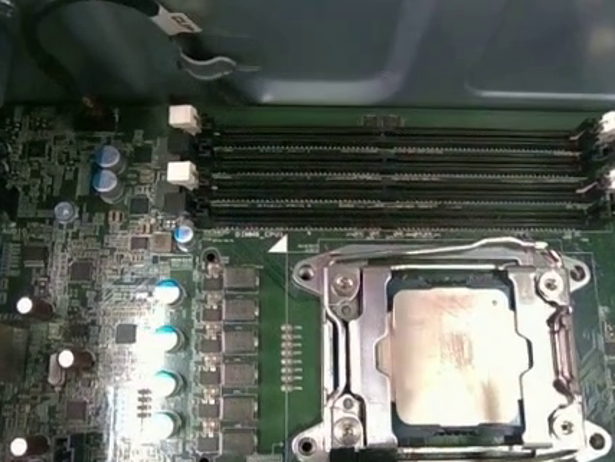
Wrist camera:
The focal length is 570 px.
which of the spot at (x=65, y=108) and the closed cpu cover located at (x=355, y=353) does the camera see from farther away The spot at (x=65, y=108)
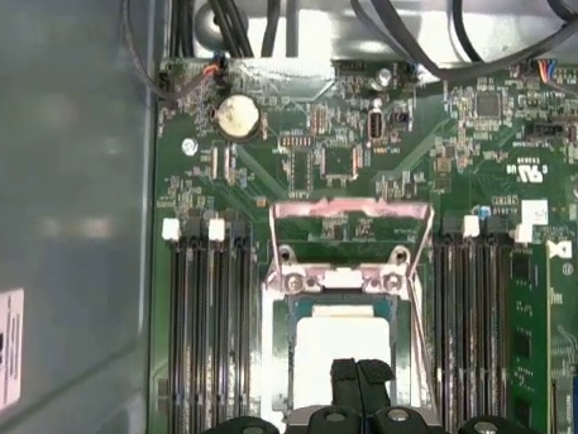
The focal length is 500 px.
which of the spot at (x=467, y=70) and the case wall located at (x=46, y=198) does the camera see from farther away The spot at (x=467, y=70)
